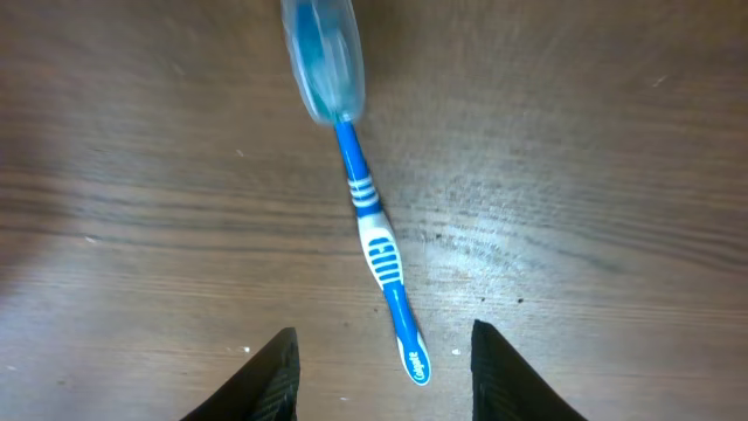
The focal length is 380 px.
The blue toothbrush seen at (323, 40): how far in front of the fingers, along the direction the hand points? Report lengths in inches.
Approximately 1.2 in.
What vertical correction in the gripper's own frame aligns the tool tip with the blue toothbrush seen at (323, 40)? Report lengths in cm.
Move 7.0 cm up.
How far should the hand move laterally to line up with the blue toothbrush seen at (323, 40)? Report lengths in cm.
1.2 cm to the left, roughly.
